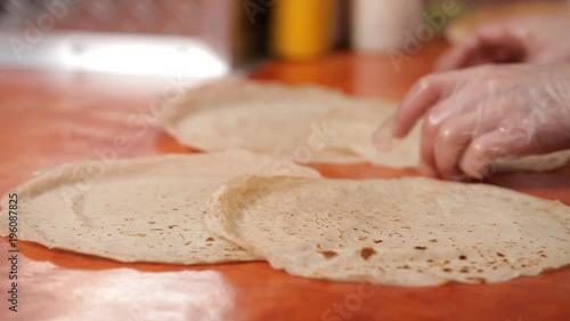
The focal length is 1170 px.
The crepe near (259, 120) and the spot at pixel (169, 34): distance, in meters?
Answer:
0.32 meters
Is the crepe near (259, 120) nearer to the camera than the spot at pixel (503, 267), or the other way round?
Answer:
the spot at pixel (503, 267)
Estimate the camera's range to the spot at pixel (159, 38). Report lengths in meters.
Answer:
1.38 meters
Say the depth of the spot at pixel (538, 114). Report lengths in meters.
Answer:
0.89 meters
